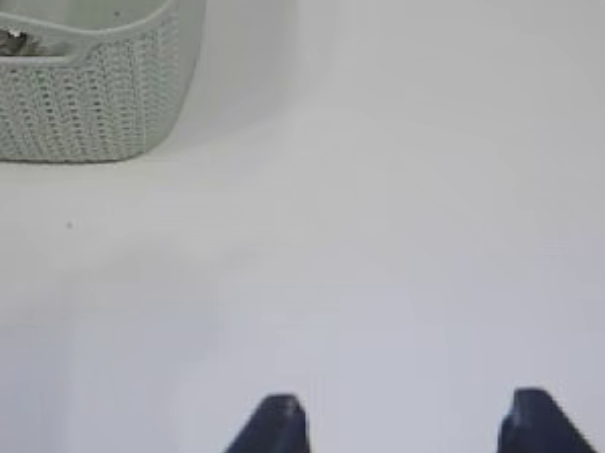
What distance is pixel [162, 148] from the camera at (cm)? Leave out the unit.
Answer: 51.7
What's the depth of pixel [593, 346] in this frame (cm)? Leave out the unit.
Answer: 43.3
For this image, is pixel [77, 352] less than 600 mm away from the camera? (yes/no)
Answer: yes
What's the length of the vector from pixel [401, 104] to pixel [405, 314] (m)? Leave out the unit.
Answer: 0.143
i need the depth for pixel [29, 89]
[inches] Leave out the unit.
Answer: 17.9
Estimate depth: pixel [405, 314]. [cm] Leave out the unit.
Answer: 44.6
